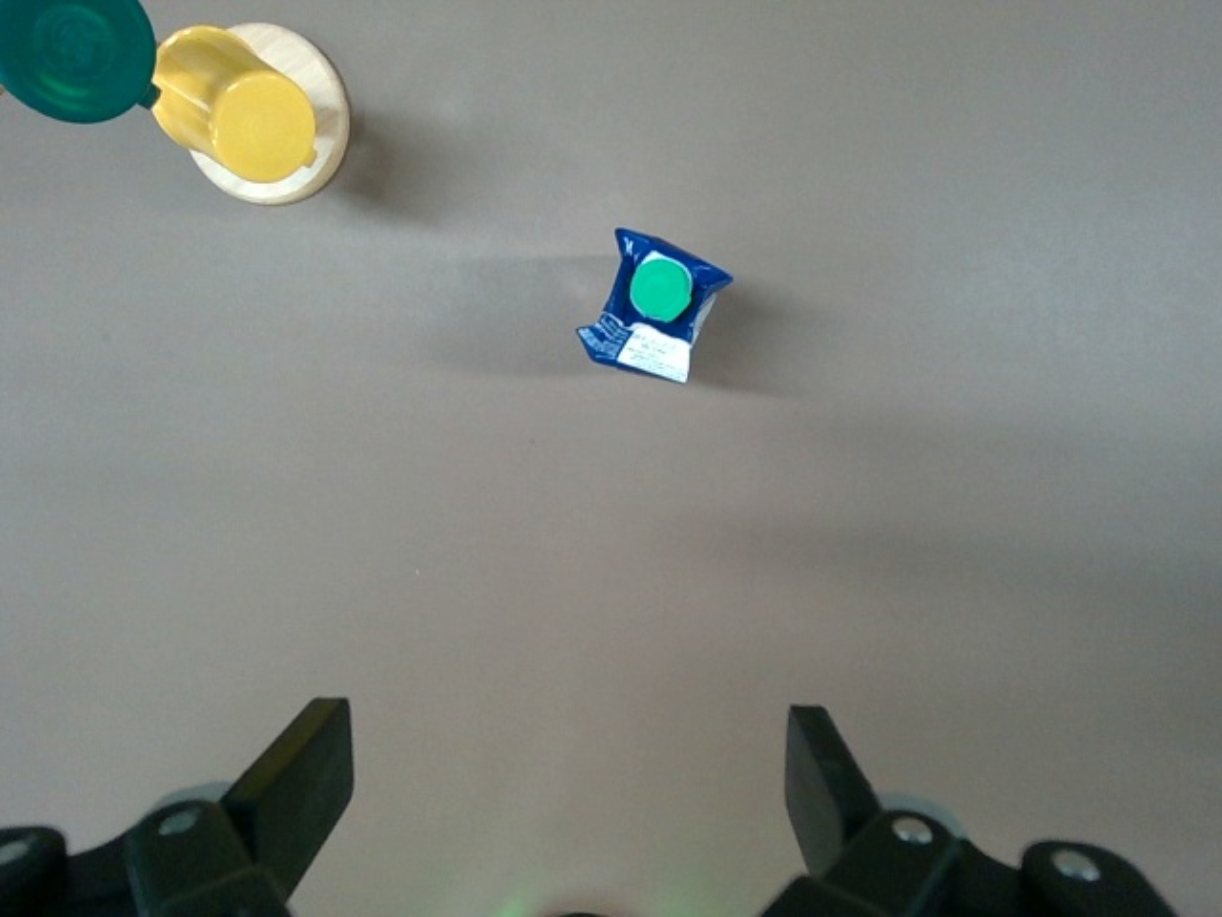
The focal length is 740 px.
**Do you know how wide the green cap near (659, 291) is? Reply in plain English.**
It's about 33 millimetres across.

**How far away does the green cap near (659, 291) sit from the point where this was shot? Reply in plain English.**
391 millimetres or so.

